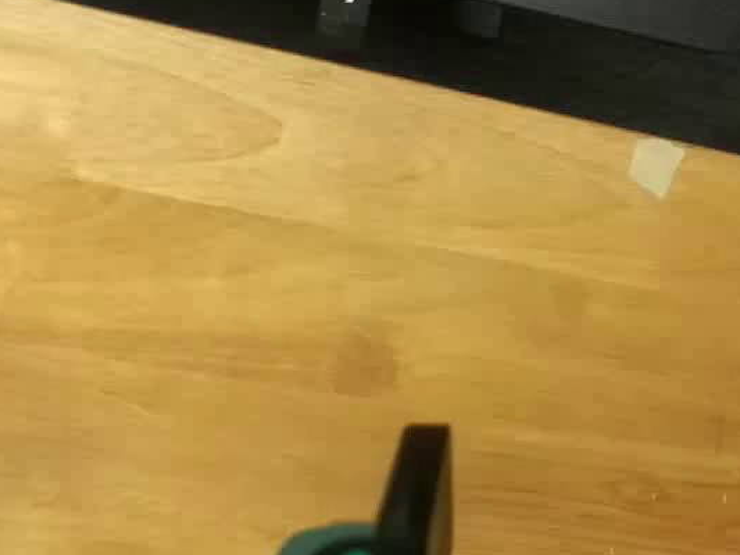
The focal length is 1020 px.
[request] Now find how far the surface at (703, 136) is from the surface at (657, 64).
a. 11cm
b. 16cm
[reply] a. 11cm
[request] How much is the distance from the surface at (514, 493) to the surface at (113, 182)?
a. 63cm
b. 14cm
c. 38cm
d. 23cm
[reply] d. 23cm
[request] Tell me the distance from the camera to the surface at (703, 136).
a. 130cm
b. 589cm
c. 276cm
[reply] a. 130cm
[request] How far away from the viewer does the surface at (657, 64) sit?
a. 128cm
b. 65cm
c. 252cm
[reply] a. 128cm
